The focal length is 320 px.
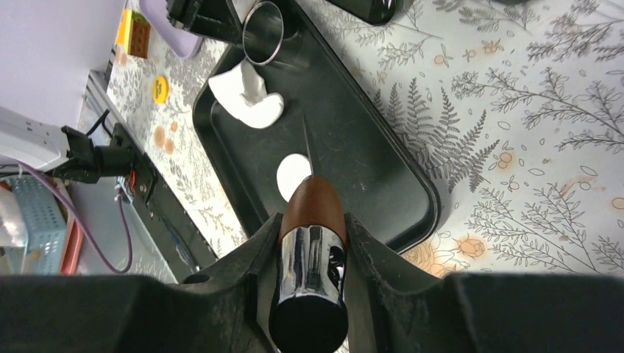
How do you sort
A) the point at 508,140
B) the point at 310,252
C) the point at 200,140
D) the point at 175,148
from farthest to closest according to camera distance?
the point at 175,148
the point at 200,140
the point at 508,140
the point at 310,252

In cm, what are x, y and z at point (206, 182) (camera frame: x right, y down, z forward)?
(-17.5, 0.3, 51.3)

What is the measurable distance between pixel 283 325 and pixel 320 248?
0.025 meters

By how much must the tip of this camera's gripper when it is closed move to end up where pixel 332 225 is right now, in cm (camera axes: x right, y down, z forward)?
(0.7, -0.2, -3.5)

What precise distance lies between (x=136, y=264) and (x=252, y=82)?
0.500 meters

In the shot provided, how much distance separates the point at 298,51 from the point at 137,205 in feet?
1.589

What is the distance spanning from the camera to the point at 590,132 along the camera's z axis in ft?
0.758

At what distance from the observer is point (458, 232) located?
0.289 metres

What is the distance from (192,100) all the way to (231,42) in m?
0.160

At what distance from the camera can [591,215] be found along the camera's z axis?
0.764ft

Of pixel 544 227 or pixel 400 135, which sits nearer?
pixel 544 227

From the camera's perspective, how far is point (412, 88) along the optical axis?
1.008ft

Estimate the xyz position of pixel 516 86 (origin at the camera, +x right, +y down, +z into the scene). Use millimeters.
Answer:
(164, -77, 257)

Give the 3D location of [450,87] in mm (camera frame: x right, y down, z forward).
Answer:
(123, -84, 287)

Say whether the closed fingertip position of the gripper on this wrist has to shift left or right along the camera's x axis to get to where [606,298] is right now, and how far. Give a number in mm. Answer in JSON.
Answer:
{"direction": "right", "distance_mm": 31}

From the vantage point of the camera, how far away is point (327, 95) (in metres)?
0.365

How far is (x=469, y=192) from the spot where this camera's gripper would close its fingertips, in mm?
191

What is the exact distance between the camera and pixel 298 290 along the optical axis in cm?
8.6

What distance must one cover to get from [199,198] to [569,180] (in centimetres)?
48.4

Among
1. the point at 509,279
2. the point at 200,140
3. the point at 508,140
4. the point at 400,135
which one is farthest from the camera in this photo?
the point at 200,140

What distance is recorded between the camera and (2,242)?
2.377 ft

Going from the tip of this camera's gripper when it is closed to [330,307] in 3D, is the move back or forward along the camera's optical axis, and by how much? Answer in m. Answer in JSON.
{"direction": "back", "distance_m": 0.065}

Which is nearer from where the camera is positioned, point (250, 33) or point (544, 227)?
point (544, 227)

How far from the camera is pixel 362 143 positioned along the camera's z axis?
342mm

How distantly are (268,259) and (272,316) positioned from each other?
0.64 inches

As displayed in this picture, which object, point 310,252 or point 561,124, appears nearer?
point 310,252

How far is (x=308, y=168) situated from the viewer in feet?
1.260
